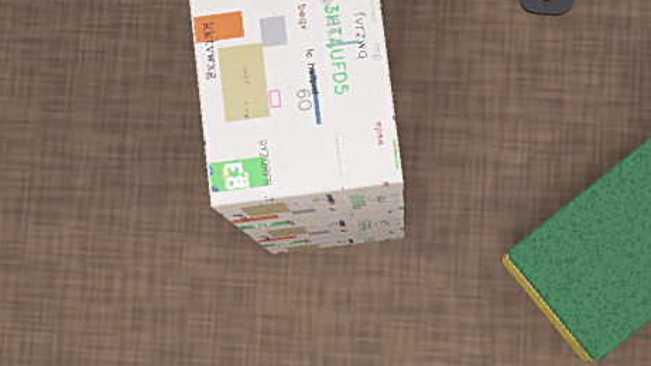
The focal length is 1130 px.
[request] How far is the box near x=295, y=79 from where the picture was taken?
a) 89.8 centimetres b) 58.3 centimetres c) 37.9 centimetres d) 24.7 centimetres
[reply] c)
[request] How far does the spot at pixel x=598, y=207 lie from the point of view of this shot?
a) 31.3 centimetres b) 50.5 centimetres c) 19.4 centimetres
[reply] b)
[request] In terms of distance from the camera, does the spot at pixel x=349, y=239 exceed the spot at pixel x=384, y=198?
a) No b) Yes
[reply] b)
